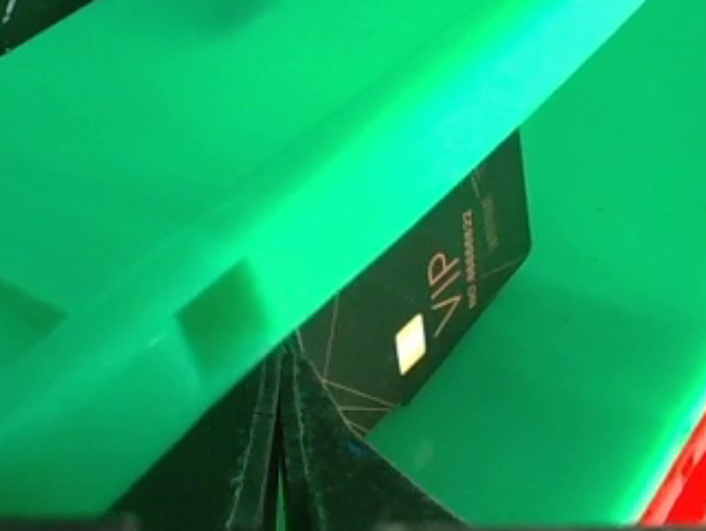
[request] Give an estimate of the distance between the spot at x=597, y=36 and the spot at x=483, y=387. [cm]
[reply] 11.0
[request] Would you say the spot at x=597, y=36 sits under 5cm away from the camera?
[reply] Nope
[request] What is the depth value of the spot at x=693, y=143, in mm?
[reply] 161
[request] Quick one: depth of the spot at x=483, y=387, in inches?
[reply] 7.4
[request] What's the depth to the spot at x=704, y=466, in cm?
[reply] 20.1
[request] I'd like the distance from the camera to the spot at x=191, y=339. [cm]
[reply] 5.9
